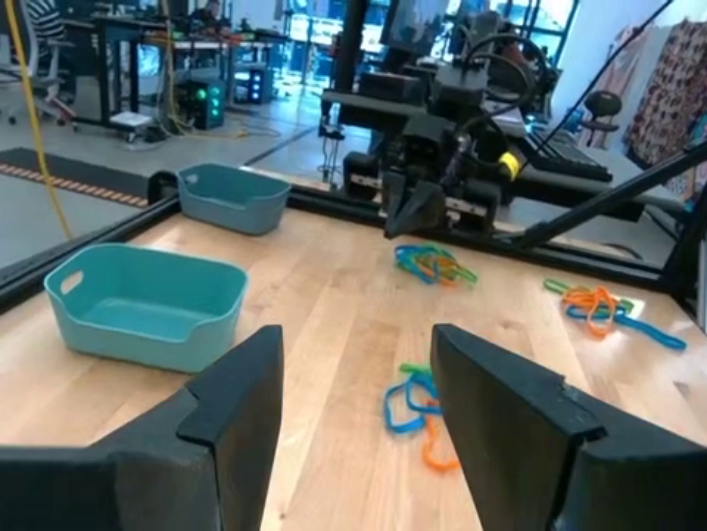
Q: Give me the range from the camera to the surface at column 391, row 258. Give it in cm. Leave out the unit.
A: 66.8
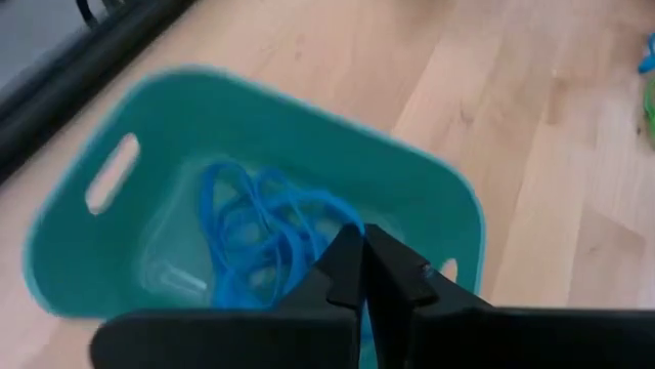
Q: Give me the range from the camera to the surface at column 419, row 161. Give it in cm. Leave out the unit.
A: 14.7
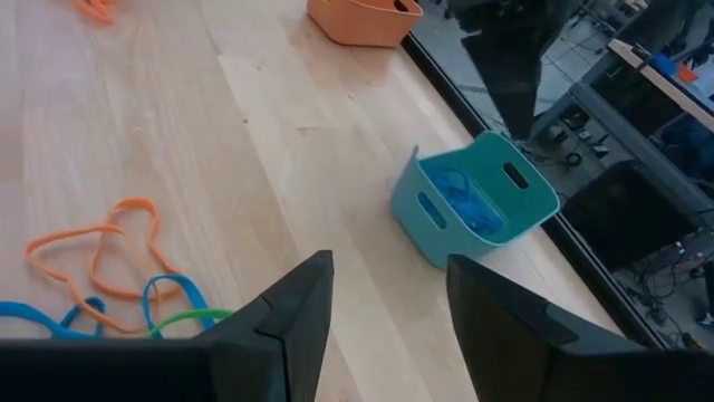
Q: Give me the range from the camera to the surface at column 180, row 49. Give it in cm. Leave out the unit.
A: 32.2
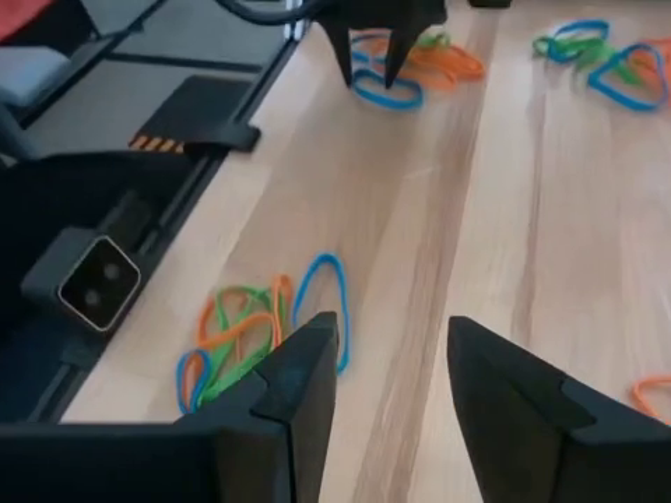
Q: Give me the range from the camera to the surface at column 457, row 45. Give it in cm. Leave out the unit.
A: 40.4
